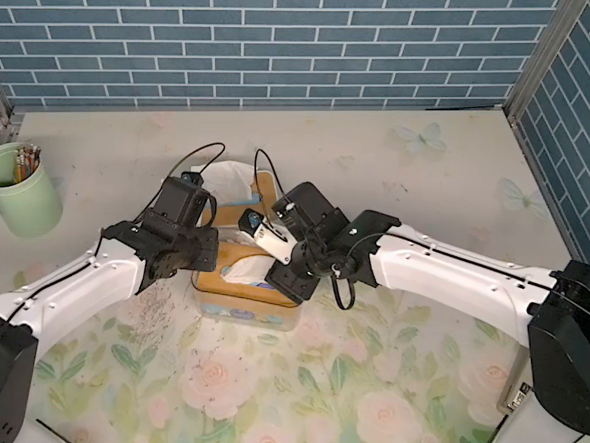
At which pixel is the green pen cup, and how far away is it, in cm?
(30, 206), 92.6 cm
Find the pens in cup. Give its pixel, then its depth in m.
(25, 159), 0.906 m
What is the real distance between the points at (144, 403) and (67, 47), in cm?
71.5
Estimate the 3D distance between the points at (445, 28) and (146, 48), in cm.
62.1
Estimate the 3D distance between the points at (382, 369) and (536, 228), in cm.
44.4
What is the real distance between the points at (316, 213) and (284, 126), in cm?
54.7
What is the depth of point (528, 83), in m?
1.200
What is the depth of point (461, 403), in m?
0.832
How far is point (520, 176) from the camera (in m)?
1.133
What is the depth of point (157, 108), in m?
1.270
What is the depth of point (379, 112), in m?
1.276
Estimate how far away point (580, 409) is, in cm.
46.2
